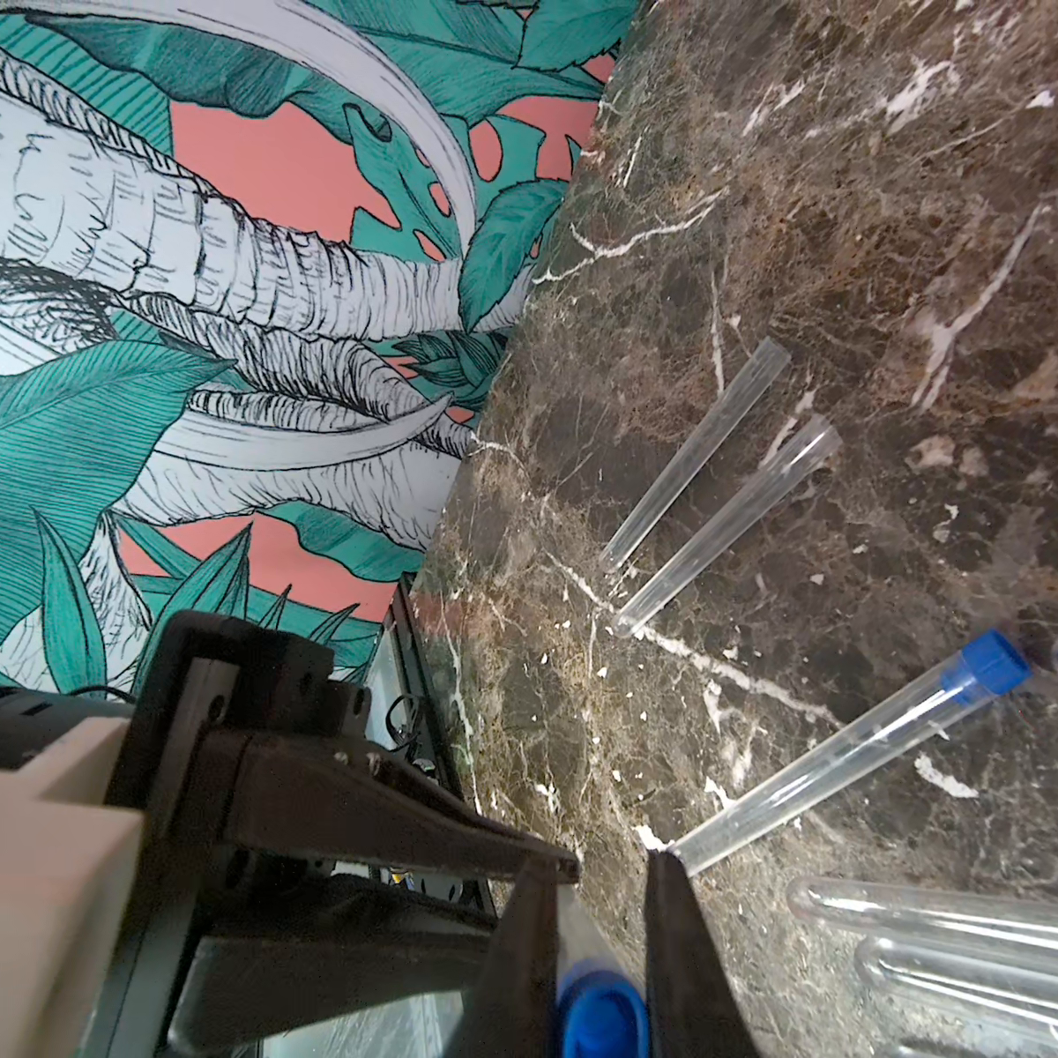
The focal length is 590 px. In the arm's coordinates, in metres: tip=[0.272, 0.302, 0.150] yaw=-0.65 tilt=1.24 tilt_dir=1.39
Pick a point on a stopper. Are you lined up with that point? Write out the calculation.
Stopper: pixel (601, 1017)
Spot straight below the gripper: (596, 882)
Error right in the picture ≈ 0.006 m
Error up in the picture ≈ -0.015 m
Picture right, in the arm's axes = (cos(yaw), sin(yaw)) = (cos(-0.65), sin(-0.65)) = (0.796, -0.605)
Picture up, in the arm's axes = (-sin(yaw), cos(yaw)) = (0.605, 0.796)
Move = error right · picture right + error up · picture up = 0.006 · (0.796, -0.605) + (-0.015) · (0.605, 0.796) = (-0.004, -0.016) m
Target = tip + move = (0.272, 0.302) + (-0.004, -0.016) = (0.268, 0.286) m
Length of the move = √((-0.004)² + (-0.016)²) = 0.016 m
Lined up (within 0.02 m)? 0.016 < 0.02, so yes
